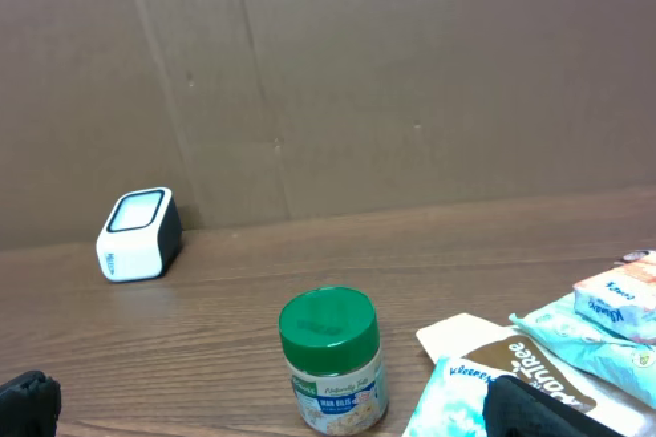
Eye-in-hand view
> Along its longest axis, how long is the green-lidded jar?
3.9 in.
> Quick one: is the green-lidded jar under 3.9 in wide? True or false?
True.
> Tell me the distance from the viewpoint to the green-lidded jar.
11.0 in.
